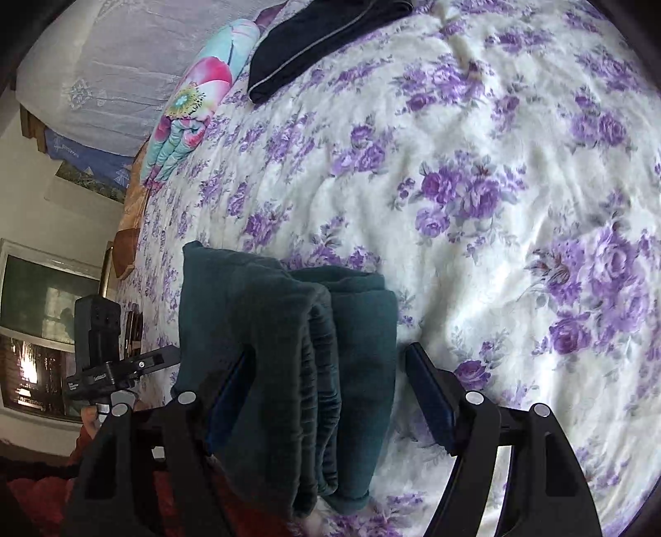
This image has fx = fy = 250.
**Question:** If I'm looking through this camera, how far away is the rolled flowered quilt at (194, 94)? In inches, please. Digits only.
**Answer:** 13.5

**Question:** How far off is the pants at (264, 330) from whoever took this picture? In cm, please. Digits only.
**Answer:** 10.3

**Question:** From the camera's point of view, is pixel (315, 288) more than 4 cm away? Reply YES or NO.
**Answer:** YES

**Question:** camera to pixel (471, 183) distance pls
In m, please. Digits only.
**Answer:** 0.104

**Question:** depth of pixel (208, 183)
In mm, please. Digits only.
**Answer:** 336

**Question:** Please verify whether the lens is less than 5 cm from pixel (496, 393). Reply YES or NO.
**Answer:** NO

